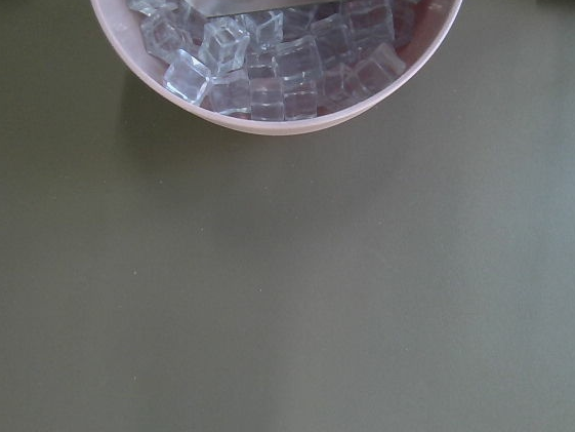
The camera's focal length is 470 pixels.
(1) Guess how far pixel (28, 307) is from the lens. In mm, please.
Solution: Approximately 323 mm.
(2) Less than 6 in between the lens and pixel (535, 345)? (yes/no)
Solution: No.
